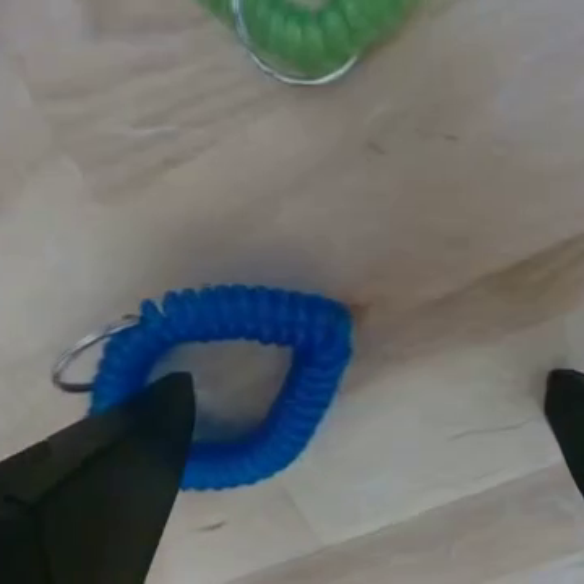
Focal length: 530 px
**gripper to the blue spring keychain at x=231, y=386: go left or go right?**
I'm going with left.

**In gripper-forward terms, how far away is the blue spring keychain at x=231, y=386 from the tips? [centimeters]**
0.8 centimeters more.

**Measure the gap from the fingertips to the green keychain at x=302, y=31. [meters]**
Distance is 0.069 meters.

